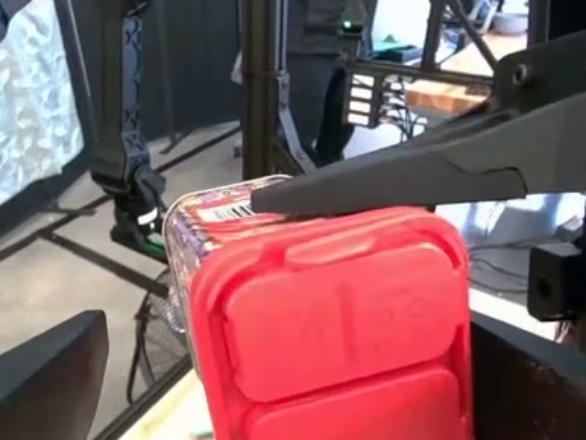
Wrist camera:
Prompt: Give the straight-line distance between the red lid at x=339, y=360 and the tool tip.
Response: About 3.3 centimeters

